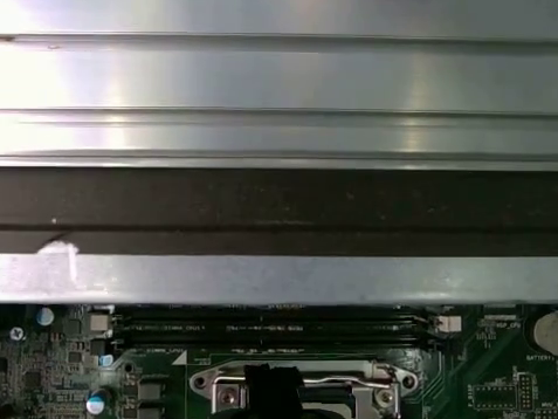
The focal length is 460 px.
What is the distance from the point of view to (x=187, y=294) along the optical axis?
62 millimetres

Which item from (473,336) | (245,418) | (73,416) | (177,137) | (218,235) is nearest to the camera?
(218,235)

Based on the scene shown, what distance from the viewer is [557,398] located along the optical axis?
8.70 inches

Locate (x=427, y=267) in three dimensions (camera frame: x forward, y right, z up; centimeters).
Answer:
(6.6, 2.0, -0.8)

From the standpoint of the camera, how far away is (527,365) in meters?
0.221

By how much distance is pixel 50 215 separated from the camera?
0.060 m

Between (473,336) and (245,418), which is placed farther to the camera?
(473,336)

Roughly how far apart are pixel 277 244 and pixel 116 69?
8.15 inches

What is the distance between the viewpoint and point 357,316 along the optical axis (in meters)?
0.207

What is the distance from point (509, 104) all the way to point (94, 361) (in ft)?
0.794

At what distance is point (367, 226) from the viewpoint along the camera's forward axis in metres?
0.064

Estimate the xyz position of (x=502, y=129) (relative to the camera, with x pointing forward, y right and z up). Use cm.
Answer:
(25.1, 11.7, 4.2)

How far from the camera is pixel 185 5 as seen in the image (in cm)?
23.7

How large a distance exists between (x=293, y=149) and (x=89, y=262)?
193 millimetres

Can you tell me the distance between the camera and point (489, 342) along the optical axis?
21.9cm

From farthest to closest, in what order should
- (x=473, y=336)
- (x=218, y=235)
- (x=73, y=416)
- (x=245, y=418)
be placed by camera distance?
1. (x=473, y=336)
2. (x=73, y=416)
3. (x=245, y=418)
4. (x=218, y=235)

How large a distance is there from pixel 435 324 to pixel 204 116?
150mm

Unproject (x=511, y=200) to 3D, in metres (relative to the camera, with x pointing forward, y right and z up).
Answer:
(0.067, 0.033, 0.001)

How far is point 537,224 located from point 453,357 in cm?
17.0

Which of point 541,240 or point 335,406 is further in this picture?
point 335,406

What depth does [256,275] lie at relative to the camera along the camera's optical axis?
6.3 cm
